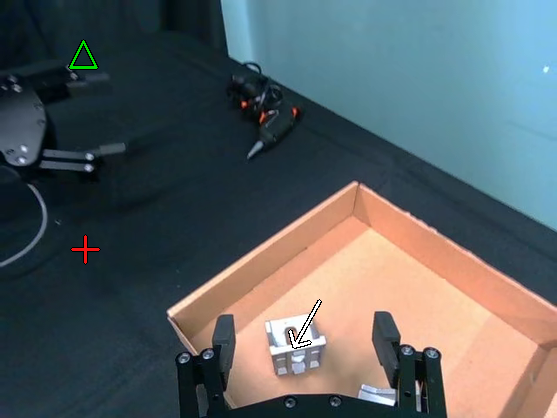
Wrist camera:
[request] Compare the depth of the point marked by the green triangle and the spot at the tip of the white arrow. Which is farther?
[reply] The point marked by the green triangle.
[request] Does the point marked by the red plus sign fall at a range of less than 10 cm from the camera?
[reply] No.
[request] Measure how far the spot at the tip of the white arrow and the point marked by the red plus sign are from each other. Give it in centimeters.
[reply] About 21.7 cm.
